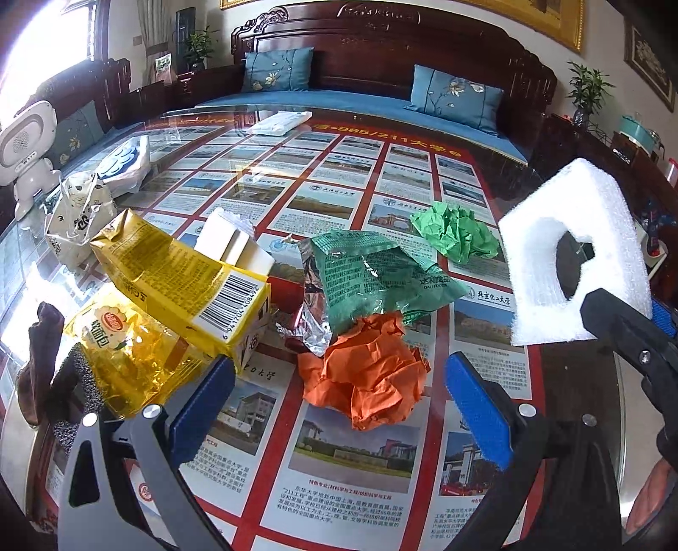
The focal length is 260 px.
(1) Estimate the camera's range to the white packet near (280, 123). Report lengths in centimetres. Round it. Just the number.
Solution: 40
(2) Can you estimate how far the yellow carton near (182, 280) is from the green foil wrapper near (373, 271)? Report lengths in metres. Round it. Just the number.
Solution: 0.10
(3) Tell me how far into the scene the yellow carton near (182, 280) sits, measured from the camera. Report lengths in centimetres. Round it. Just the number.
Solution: 11
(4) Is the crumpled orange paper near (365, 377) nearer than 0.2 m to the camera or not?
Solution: Yes
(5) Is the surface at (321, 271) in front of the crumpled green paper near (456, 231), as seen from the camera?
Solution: Yes
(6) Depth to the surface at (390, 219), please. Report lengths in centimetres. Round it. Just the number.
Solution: 25
